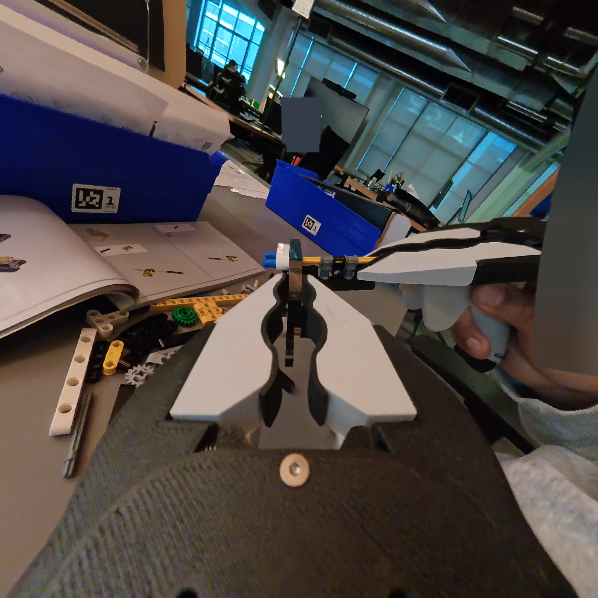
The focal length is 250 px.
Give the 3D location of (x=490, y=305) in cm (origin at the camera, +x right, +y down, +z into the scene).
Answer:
(12.3, 0.4, 16.1)

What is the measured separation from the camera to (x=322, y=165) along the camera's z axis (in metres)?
2.527

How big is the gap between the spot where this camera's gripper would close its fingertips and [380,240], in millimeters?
442

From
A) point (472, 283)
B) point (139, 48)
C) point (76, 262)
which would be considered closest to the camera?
point (472, 283)

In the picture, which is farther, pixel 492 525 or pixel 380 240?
pixel 380 240

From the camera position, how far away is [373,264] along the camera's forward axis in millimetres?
158

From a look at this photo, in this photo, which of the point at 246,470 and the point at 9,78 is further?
the point at 9,78

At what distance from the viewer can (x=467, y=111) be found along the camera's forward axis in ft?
15.460

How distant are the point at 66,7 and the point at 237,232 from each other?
29.8 centimetres

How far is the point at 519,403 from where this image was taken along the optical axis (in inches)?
8.49

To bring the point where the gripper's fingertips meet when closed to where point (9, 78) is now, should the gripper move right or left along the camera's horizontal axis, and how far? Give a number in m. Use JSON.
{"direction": "left", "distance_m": 0.187}

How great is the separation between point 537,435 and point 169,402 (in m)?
0.292

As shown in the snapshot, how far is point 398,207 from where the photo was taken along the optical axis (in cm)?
162.2

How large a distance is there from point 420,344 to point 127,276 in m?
0.422

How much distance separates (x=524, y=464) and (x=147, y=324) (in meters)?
0.295

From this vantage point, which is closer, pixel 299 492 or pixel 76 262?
pixel 299 492

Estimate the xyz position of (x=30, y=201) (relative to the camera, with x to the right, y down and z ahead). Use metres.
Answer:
(-0.218, -0.079, 0.203)

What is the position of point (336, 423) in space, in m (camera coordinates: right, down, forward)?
(0.011, 0.036, 0.073)

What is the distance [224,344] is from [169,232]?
0.286 m

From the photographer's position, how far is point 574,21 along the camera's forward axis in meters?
2.733

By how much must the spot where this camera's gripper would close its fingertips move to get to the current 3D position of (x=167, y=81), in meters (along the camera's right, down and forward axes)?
(-0.200, -0.315, 0.228)

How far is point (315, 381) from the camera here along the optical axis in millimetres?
74

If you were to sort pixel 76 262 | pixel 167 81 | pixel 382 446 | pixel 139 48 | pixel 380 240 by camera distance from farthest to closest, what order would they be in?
pixel 380 240 → pixel 167 81 → pixel 139 48 → pixel 76 262 → pixel 382 446

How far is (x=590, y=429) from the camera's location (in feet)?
0.569

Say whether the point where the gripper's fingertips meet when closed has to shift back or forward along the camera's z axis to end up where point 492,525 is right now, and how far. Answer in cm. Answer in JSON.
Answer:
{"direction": "back", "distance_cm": 10.9}

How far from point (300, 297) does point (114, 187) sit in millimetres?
245

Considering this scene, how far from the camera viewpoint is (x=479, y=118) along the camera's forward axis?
15.344 feet
